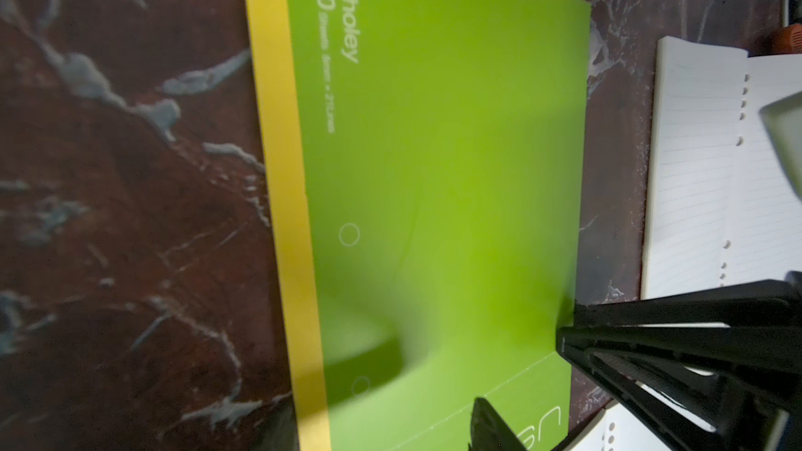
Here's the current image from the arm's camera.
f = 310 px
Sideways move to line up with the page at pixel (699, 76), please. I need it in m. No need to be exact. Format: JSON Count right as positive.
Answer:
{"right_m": 0.22}
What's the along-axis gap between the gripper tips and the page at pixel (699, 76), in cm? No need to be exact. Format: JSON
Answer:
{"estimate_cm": 18}
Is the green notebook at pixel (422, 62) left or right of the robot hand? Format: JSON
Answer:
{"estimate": "right"}
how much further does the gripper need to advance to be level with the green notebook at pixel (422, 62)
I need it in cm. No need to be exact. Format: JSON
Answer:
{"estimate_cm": 6}
